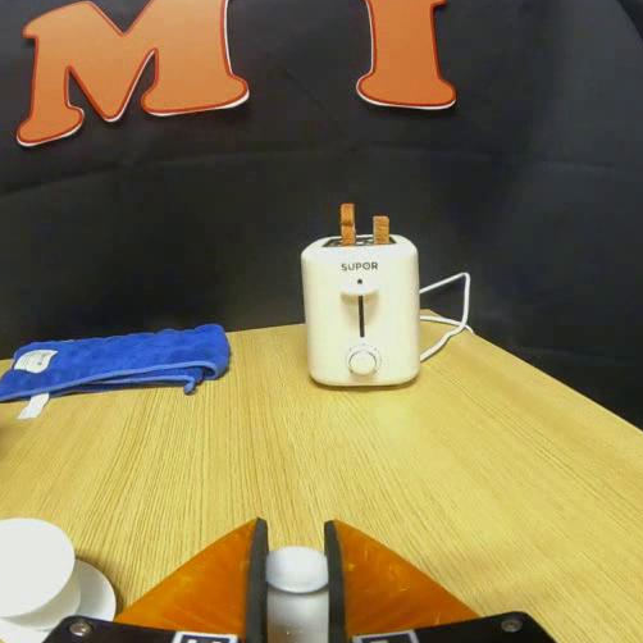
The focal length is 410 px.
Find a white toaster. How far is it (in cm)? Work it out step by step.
Position in the image: (358, 276)
Opposite edges: (305, 313), (419, 305)
Size in pixels = √((419 - 305)² + (313 - 305)²) = 114 px
Physical size ≈ 12.0 cm
Distance = focal length · physical size / size in pixels = 410 · 12.0 / 114 = 43.2 cm
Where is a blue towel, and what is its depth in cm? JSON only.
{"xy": [176, 356], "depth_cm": 52.0}
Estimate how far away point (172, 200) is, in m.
0.574
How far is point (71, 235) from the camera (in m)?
0.577
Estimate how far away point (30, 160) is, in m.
0.509
